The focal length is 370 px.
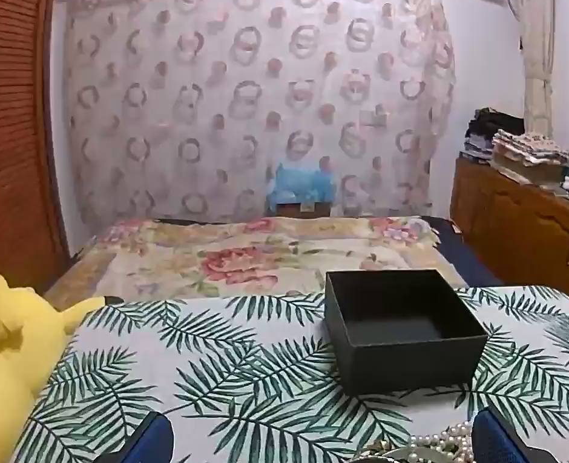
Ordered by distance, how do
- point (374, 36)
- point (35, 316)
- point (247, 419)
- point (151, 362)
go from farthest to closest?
point (374, 36)
point (35, 316)
point (151, 362)
point (247, 419)

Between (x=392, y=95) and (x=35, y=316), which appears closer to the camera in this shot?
(x=35, y=316)

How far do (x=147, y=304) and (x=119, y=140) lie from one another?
1910 mm

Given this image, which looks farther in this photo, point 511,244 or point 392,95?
point 392,95

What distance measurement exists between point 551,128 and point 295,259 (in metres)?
1.750

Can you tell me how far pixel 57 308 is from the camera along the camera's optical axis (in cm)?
82.3

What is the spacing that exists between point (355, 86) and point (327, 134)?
337mm

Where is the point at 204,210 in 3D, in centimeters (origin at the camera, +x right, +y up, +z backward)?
(-48.0, 13.6, -222.7)

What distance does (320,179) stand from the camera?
2176 mm

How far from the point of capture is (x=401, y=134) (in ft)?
6.963

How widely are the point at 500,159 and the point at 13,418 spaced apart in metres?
2.195

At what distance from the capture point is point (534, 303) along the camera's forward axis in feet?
1.411

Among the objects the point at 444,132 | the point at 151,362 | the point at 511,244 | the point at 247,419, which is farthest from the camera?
the point at 444,132

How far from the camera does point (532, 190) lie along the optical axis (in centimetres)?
148.6

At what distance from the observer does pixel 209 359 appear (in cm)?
34.4

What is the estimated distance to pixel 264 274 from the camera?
3.770 ft

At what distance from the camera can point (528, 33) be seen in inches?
65.78

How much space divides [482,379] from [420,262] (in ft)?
3.236

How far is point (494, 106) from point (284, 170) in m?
1.415

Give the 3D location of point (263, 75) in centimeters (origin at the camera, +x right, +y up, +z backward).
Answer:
(-13.8, 90.0, -200.7)

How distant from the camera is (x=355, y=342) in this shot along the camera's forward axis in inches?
14.13

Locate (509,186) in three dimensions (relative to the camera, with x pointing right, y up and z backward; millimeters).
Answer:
(1143, 285, -1670)

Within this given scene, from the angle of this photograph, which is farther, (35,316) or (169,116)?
(169,116)
